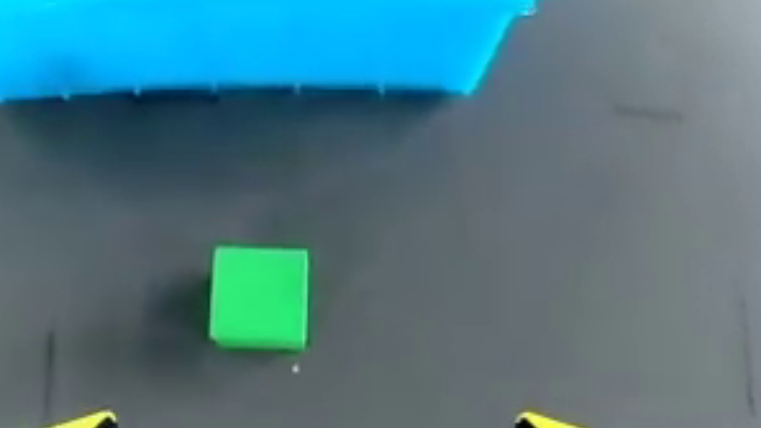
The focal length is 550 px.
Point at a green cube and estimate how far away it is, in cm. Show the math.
Location: (257, 285)
Endpoints: (258, 249), (258, 347)
Size in the image = 347 - 249 = 98 px
True size ≈ 3.1 cm
Depth = focal length × true size / size in the image = 550 × 3.1 / 98 = 17.4 cm
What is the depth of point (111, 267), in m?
0.197
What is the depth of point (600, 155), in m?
0.217
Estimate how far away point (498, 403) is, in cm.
18.6
